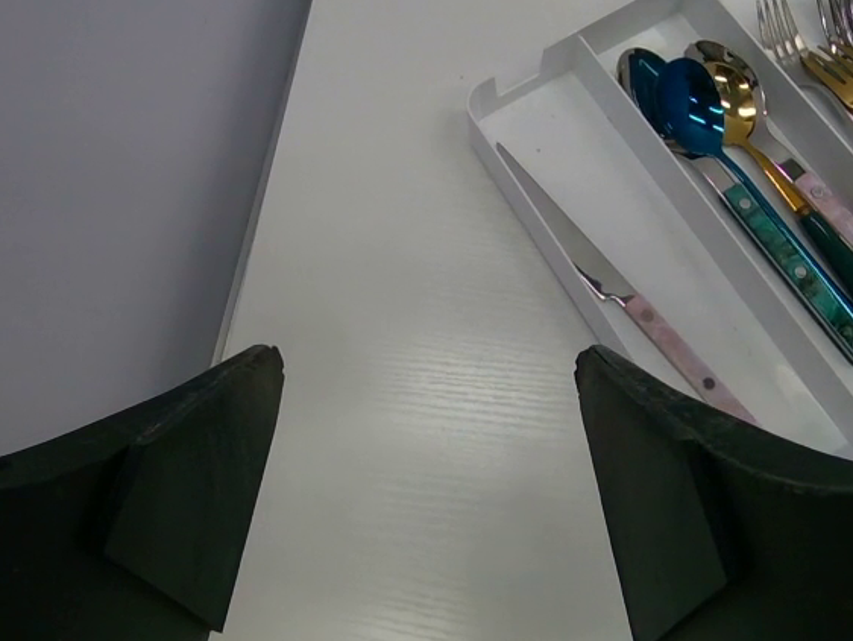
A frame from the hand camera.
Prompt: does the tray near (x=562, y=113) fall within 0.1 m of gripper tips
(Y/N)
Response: N

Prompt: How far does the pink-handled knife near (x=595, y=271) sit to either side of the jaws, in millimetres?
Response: Right: 86 mm

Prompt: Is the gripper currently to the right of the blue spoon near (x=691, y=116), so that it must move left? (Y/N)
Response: N

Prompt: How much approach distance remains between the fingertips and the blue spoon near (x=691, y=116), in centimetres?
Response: 19.0 cm

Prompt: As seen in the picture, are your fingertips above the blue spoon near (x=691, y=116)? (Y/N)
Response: N

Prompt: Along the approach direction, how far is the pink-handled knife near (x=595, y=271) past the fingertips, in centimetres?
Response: 13.2 cm

